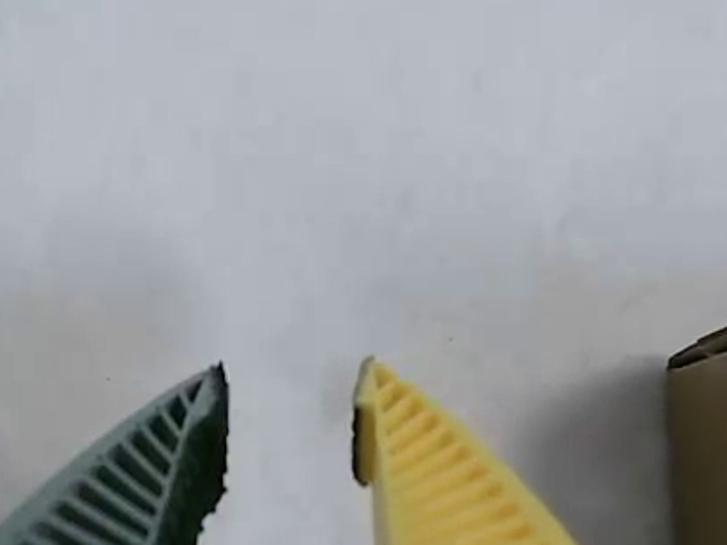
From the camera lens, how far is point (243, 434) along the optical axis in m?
0.186

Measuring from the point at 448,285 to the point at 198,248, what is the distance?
0.208ft

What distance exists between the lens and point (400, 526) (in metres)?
0.102

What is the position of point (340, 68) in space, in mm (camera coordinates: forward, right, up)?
(216, -6, 55)

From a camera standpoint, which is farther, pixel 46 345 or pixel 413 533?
pixel 46 345

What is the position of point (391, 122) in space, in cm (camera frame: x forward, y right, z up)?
(21.4, 0.7, 4.0)

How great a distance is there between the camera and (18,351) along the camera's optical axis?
0.182m

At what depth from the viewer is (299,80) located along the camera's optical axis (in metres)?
0.213

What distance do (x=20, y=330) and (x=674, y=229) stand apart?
0.167m

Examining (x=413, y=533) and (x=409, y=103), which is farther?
(x=409, y=103)

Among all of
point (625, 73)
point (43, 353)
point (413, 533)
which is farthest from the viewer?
point (625, 73)

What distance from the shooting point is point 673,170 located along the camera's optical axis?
0.727 ft

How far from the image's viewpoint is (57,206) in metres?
0.193

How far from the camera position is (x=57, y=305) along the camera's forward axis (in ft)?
0.612

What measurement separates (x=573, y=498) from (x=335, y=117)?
4.38 inches

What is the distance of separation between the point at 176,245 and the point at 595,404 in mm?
110

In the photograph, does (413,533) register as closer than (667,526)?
Yes

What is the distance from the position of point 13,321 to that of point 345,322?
0.080 meters

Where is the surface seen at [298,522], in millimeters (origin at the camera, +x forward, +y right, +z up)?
(182, -15, -57)

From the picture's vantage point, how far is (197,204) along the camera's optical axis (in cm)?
19.9

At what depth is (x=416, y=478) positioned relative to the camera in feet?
0.365

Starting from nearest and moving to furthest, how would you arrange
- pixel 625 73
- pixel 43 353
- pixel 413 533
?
pixel 413 533
pixel 43 353
pixel 625 73

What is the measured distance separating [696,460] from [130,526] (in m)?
0.137
